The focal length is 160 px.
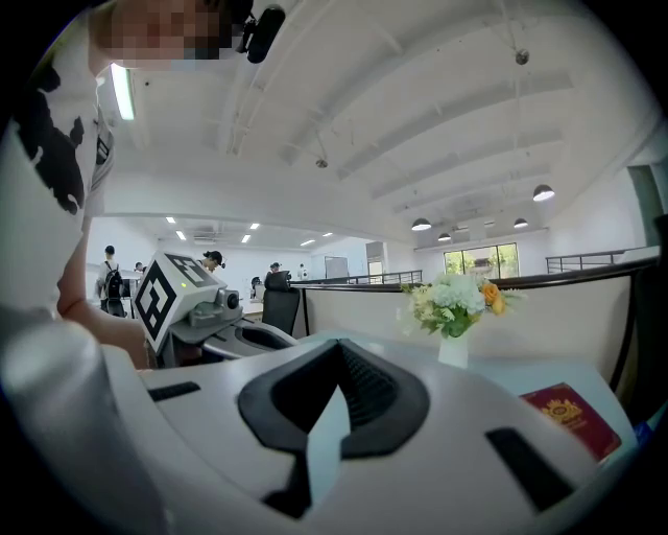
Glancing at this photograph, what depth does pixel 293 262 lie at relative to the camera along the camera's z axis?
5.43 m

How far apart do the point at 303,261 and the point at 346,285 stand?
469.8cm

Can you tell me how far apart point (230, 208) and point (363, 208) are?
11.397 ft

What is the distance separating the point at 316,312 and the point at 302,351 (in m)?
1.14

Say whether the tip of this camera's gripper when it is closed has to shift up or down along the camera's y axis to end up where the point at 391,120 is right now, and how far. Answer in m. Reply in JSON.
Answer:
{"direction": "up", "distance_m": 2.656}

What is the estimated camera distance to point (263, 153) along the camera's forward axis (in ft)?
8.46

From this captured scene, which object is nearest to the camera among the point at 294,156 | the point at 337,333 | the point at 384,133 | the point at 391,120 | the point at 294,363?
the point at 294,363

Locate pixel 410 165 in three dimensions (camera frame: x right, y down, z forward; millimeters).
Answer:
(1753, -2470, 3375)

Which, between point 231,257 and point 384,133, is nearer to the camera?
point 384,133

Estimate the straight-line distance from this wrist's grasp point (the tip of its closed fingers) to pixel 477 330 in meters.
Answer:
0.62

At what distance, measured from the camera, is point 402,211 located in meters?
5.05

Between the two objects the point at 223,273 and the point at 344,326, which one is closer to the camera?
the point at 344,326

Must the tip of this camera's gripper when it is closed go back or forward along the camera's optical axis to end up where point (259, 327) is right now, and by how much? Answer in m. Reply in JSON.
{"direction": "forward", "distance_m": 0.054}

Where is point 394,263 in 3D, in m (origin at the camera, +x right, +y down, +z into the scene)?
(1.930, -0.021, 5.517)

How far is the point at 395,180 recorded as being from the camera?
3.97 meters

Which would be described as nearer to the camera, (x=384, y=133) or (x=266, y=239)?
(x=384, y=133)

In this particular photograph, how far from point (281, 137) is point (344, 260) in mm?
3990

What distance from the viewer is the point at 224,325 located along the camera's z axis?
13.5 centimetres

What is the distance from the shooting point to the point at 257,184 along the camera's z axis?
265.1cm

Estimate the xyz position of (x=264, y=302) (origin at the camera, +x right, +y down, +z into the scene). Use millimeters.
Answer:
(-707, 355, 1363)

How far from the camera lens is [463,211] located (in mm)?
4807

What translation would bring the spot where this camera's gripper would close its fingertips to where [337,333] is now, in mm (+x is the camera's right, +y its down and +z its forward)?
(-9, 346, 754)

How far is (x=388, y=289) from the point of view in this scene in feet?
2.36

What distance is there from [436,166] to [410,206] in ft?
5.42

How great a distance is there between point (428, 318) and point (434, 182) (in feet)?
15.93

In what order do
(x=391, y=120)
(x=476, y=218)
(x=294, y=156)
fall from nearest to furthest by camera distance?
(x=391, y=120) < (x=294, y=156) < (x=476, y=218)

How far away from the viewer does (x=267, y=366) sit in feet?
0.22
